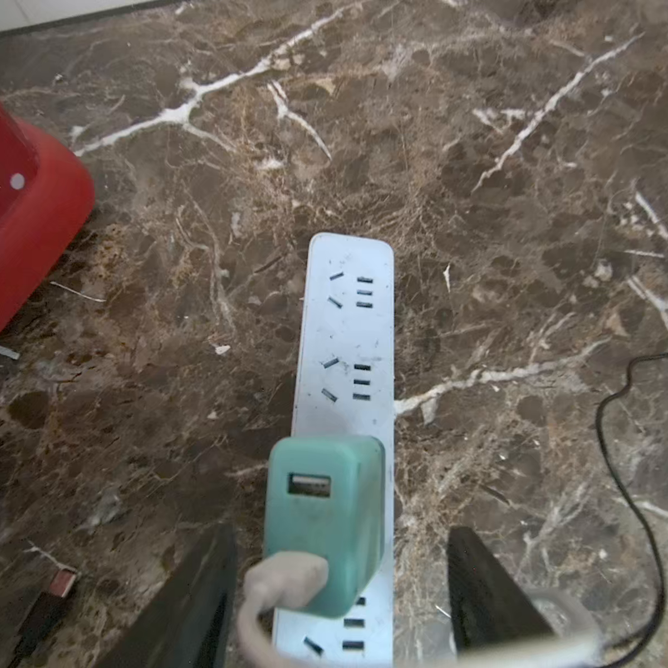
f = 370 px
Question: If the green charger at (324, 521) is the reference, is the blue power strip at (343, 324) closer to the camera or farther away? Format: JSON
Answer: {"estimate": "farther"}

Question: Which way, up or down in the image, would the blue power strip at (343, 324) have to slide to end up at the green charger at (324, 521)? Format: JSON
Answer: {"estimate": "down"}

